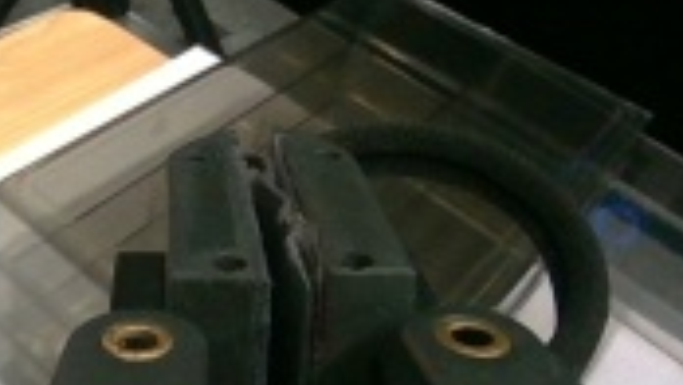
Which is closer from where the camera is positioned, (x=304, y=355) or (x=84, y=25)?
(x=304, y=355)

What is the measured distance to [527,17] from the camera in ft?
3.902

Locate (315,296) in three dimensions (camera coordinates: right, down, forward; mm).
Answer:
(-3, 10, 81)

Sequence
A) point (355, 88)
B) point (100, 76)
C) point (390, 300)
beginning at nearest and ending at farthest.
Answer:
point (390, 300) → point (355, 88) → point (100, 76)

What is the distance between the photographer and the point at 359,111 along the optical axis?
42.2 centimetres

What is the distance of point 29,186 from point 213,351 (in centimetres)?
19.5

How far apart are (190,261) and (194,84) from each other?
243 millimetres

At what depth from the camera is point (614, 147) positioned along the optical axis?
14.24 inches

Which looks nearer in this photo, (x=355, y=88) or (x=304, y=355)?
(x=304, y=355)

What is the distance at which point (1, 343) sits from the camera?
293mm

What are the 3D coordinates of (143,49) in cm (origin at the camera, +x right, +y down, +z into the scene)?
(-12.5, -9.0, 52.3)

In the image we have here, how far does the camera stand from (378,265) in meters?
0.081

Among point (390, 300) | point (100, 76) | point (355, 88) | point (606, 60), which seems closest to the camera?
point (390, 300)

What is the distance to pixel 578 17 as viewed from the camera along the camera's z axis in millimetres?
1142

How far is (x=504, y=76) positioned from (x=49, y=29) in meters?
0.282

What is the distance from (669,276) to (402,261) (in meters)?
0.343

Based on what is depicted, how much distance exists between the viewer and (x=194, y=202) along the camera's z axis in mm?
92

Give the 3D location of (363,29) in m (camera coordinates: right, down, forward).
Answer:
(0.008, -0.076, 0.407)

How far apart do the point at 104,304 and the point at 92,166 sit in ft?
0.216

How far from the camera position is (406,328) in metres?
0.077

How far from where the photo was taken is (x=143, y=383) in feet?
0.213

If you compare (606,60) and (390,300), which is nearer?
(390,300)
